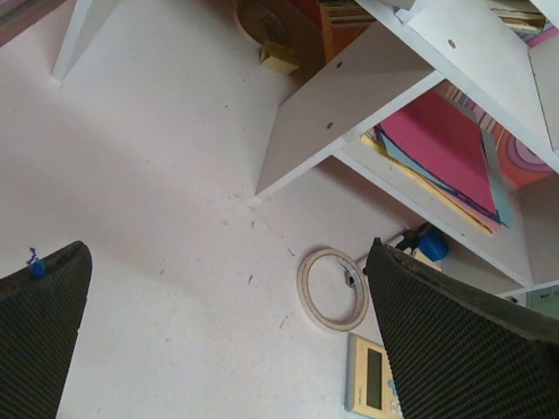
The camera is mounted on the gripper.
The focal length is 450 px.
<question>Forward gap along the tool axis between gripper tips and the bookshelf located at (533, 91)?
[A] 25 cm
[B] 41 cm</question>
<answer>[A]</answer>
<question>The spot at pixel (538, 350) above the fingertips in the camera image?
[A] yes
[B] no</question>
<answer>[B]</answer>
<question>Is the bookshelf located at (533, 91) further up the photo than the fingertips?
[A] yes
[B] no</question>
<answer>[A]</answer>
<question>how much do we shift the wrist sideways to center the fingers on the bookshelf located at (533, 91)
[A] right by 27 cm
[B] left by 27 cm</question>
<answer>[A]</answer>
